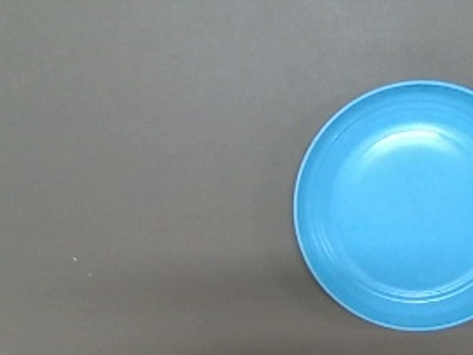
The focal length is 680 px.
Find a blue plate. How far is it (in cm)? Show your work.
Position in the image: (419, 192)
Endpoints: (420, 82), (420, 329)
Apparent size = 329 - 82 = 247 px
True size ≈ 19.6 cm
Depth = focal length × true size / apparent size = 680 × 19.6 / 247 = 54.0 cm
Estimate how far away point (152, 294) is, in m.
0.571
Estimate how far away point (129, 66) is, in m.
0.547
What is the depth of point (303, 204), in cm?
53.4
